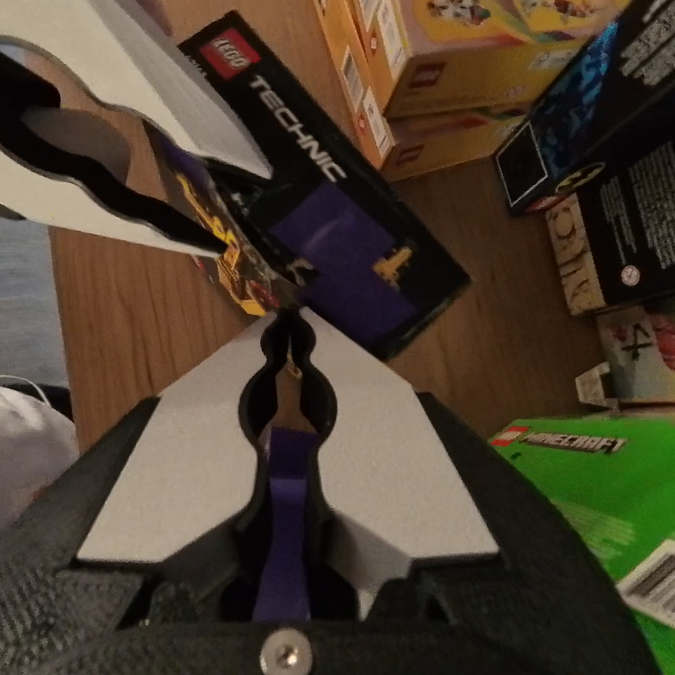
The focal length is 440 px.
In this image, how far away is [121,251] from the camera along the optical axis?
26.2 cm

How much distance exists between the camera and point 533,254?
319mm

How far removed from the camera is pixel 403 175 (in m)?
0.301

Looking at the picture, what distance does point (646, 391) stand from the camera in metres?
0.288

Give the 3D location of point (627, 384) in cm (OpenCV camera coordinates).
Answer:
(18.1, 3.1, 30.0)

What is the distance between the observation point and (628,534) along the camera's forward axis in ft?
0.495

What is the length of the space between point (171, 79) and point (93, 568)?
11.4cm

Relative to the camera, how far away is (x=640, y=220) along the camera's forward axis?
0.830 feet

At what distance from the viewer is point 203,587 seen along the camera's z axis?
2.62 inches

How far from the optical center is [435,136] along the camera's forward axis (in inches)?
10.54

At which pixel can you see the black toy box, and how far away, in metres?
(337,218), 0.140 metres

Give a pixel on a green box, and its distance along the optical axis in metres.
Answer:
(655, 507), 0.155 metres

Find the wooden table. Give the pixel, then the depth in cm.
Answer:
(133,315), 25.8 cm

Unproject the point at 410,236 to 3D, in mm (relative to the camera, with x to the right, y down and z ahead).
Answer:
(22, -32, 144)

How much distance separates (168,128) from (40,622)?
0.114 metres

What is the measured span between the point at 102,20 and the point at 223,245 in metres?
0.069
